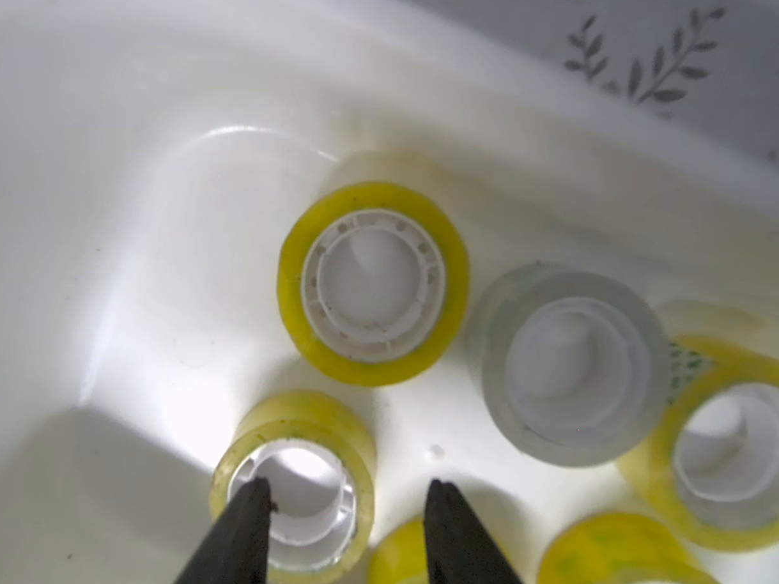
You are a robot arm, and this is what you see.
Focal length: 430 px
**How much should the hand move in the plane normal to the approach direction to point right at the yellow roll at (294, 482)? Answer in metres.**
left: 0.019 and down: 0.027

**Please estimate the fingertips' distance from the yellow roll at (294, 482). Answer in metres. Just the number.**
0.042

